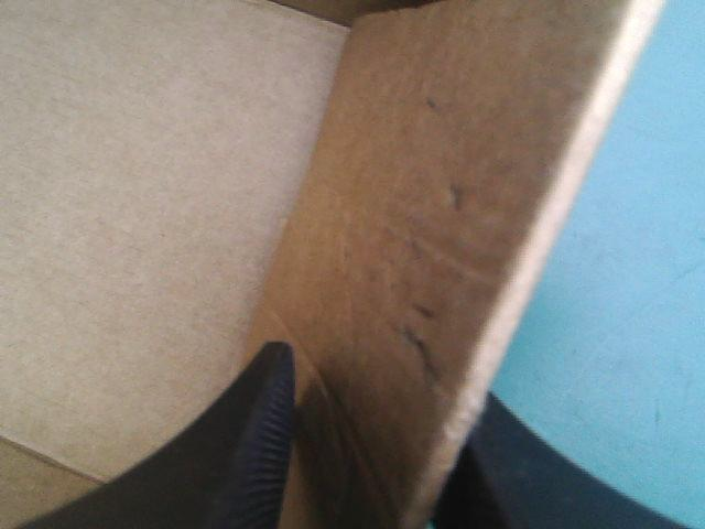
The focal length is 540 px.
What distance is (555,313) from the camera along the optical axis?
168mm

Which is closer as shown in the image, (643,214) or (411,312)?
(411,312)

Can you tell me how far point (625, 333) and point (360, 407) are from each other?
0.106m

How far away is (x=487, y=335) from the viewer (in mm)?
73

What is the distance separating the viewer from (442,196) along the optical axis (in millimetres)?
90

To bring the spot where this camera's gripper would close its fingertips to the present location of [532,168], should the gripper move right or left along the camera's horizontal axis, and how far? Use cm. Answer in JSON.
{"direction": "right", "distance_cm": 2.3}

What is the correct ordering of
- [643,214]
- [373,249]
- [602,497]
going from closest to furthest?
[602,497] → [373,249] → [643,214]

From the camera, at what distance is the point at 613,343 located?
0.167m

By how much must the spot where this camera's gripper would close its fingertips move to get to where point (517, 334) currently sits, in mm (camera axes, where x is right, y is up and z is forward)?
(50, 2, 48)

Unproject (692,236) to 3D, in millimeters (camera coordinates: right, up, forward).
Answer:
(100, 1, 161)

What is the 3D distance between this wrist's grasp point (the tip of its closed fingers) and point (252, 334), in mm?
61

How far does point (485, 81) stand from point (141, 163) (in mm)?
126

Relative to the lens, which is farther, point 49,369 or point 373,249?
point 49,369

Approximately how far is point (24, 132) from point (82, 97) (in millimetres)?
24

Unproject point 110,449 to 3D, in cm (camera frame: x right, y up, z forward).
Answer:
(-8.3, -7.2, 18.8)

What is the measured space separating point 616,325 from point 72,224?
0.578ft

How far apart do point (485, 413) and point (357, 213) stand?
0.050 meters

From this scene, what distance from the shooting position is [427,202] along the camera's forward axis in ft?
0.306

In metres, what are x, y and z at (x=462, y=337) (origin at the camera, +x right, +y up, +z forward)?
(0.016, -0.014, 0.077)

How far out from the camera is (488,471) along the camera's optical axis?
0.241ft

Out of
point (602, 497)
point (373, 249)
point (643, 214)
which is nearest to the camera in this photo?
point (602, 497)

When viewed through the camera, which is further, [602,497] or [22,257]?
[22,257]

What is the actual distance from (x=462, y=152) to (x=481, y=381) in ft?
0.118

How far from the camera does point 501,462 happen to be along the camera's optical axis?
0.247 ft

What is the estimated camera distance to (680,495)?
16.7 cm

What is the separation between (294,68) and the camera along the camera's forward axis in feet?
0.549

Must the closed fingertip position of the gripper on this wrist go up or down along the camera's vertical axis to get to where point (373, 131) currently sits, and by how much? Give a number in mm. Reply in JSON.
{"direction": "up", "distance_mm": 56}
